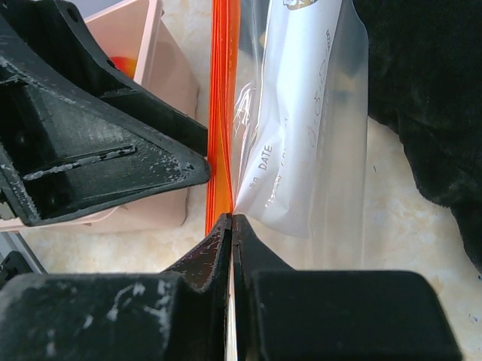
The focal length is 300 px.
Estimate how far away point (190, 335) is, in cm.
3.7
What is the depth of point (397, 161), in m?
0.310
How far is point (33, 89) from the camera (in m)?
0.119
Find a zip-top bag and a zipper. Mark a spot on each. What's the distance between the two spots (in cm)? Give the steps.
Zip-top bag: pixel (301, 128), depth ≈ 14.2 cm
Zipper: pixel (222, 113), depth ≈ 13.8 cm
Offset in the image plane ≈ 3.8 cm
Depth offset = 14.2 - 13.8 = 0.4 cm
Distance = sqrt(offset in the image plane^2 + depth offset^2) = sqrt(3.8^2 + 0.4^2) = 3.8 cm
